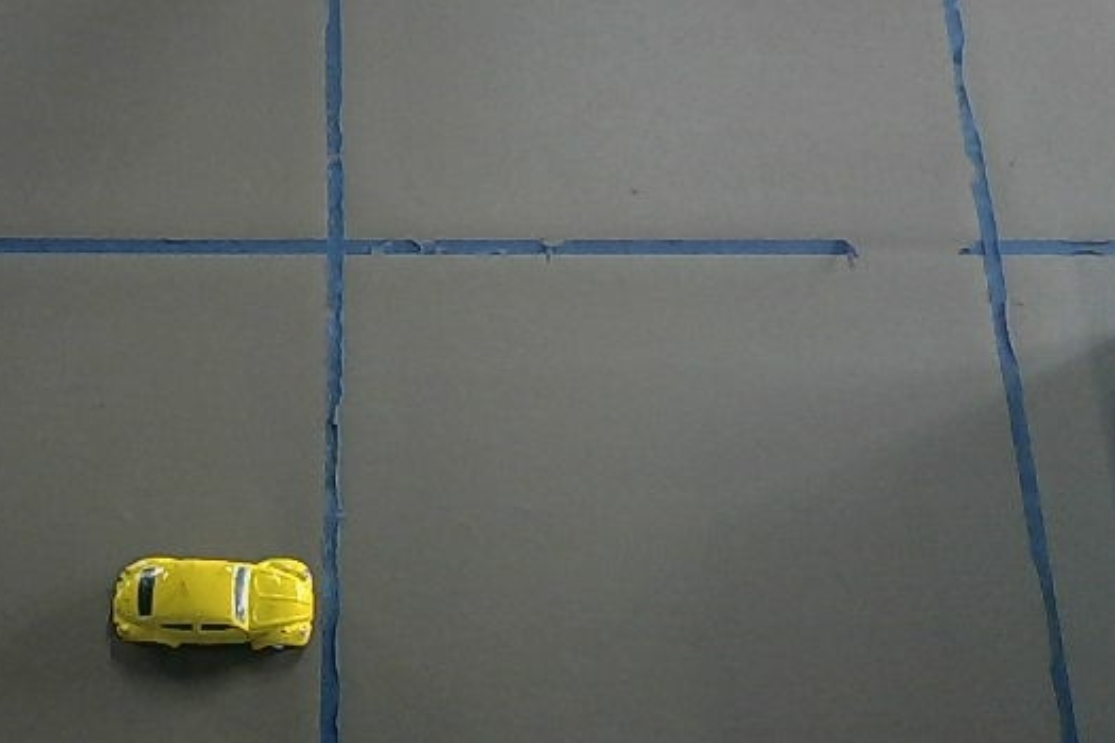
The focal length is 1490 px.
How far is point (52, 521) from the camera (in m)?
0.837
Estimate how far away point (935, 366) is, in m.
0.871
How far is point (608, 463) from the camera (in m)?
0.851
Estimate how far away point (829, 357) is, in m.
0.873
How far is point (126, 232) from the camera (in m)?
0.899
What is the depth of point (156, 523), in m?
0.835
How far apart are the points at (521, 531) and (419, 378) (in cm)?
10.8
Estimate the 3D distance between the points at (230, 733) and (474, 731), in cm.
13.1
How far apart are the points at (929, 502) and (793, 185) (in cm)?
21.2
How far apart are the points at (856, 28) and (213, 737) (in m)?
0.605
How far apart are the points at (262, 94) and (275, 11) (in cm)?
6.3
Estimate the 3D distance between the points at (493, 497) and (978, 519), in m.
0.275
